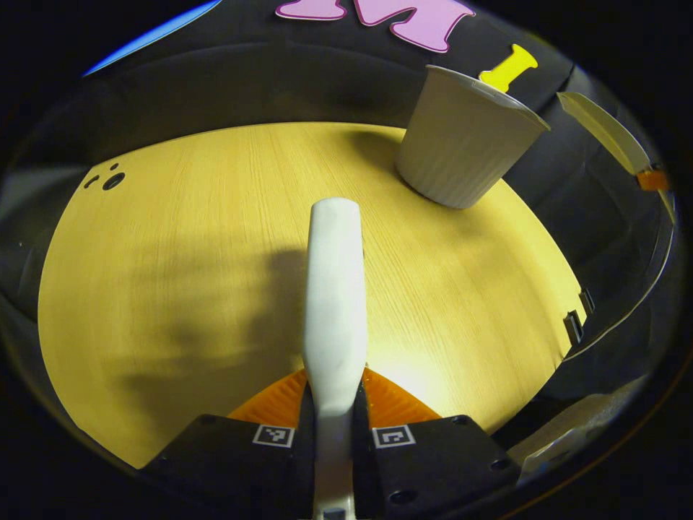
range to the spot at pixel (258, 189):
11.8 inches
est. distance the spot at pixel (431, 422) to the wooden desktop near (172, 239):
12.3 inches
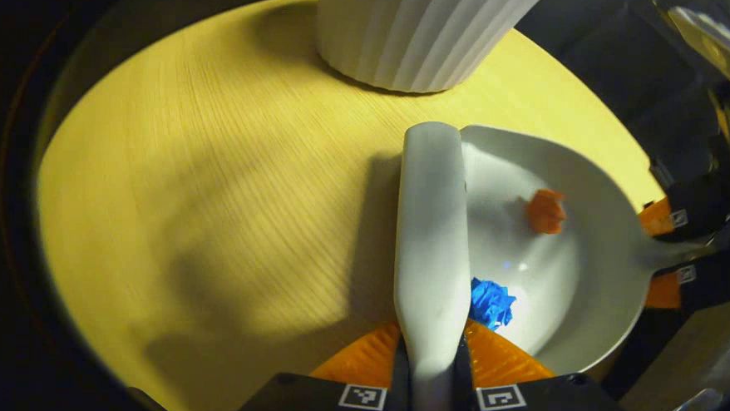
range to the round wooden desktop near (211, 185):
6.9 inches
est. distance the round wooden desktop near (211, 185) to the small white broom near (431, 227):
6.3 inches
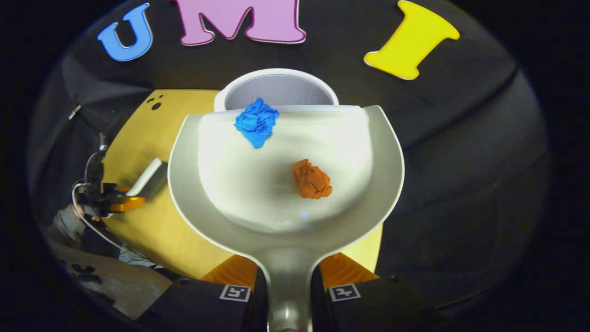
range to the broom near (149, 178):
15.3 inches
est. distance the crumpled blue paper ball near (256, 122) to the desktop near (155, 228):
19.7 inches
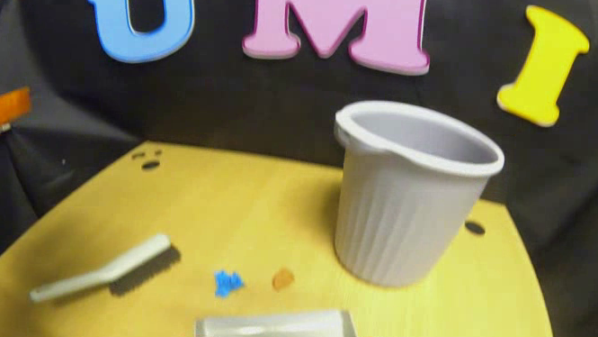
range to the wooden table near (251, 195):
24.0 inches
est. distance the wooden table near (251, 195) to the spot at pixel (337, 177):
8.6 inches
